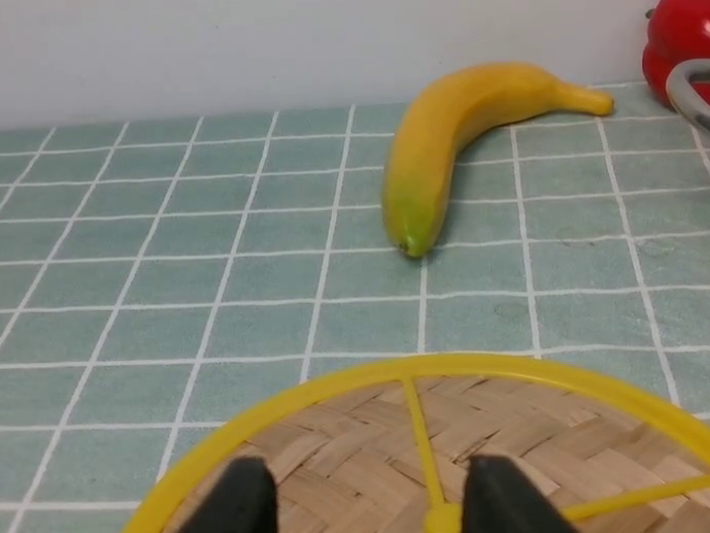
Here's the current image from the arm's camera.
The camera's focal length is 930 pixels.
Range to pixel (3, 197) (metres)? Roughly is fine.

0.48 m

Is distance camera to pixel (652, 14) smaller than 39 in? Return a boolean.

true

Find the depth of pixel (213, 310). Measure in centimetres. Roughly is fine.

39 cm

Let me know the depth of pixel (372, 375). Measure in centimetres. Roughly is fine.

34 cm

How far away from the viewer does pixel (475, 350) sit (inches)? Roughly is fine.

14 in

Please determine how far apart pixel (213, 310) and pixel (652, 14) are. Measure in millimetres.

281 mm

